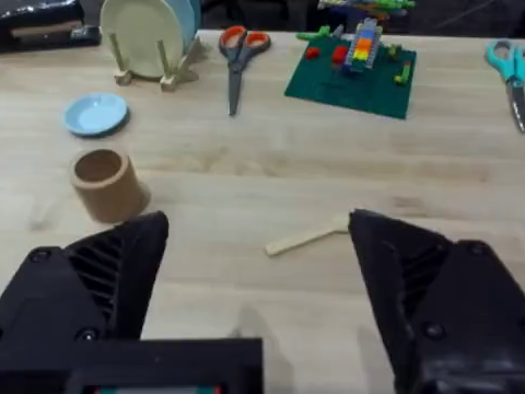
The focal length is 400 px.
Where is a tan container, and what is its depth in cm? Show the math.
Position in the image: (107, 185)
Edge pixels: (81, 199), (134, 170)
Size in the image = sqrt((134 - 81)^2 + (199 - 170)^2) = 60 px
Physical size: about 5.8 cm
Distance = focal length * physical size / size in the image = 400 * 5.8 / 60 = 38.7 cm
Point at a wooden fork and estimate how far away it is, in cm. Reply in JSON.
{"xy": [308, 238], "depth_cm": 39.2}
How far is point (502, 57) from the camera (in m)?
0.581
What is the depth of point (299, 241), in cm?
38.9
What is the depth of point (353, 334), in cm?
33.6
